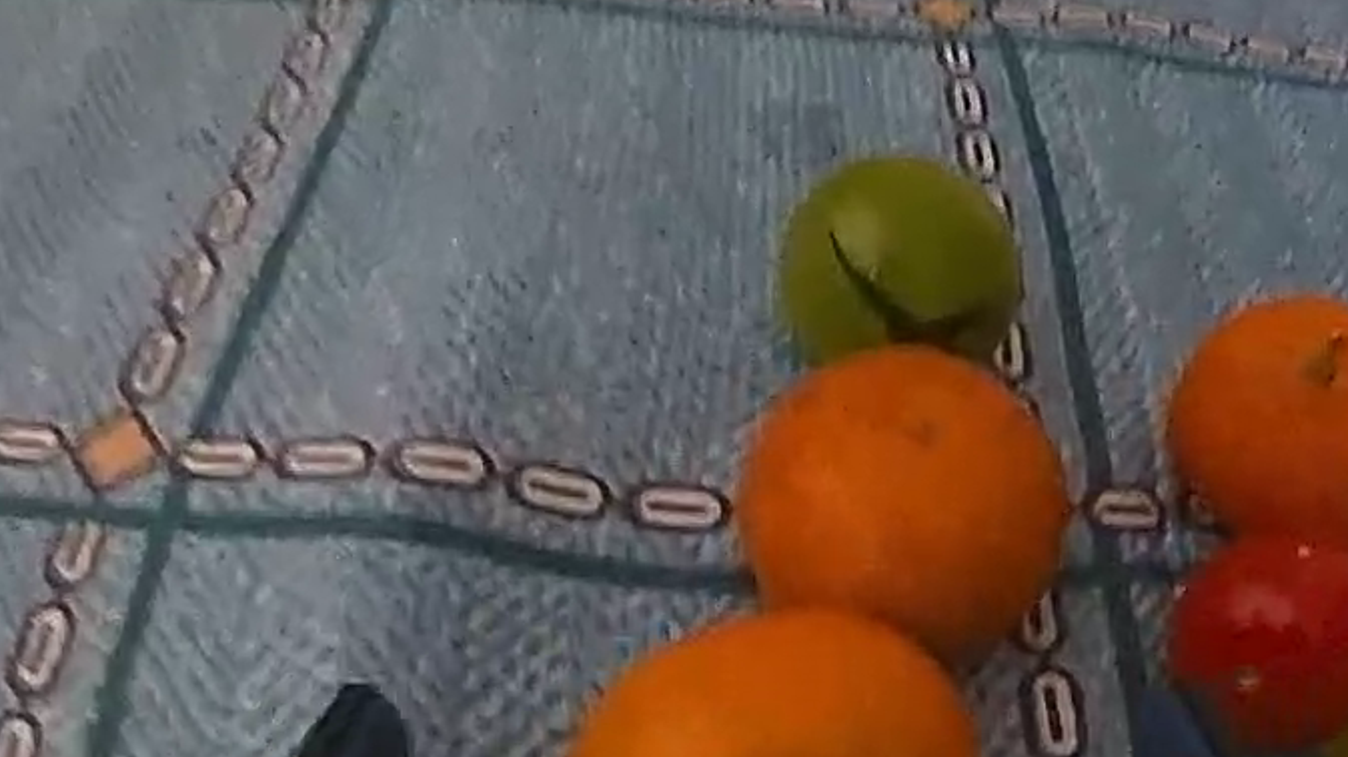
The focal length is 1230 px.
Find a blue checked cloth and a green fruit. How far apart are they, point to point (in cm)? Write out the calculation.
Blue checked cloth: at (157, 251), depth ≈ 17.9 cm
Green fruit: at (902, 251), depth ≈ 16.5 cm
Offset across the image ≈ 11.6 cm
Depth offset = 17.9 - 16.5 = 1.4 cm
Straight-line distance = sqrt(offset across the image^2 + depth offset^2) = sqrt(11.6^2 + 1.4^2) = 11.7 cm
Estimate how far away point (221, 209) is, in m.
0.19
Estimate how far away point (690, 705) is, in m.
0.11
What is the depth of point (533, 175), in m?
0.20
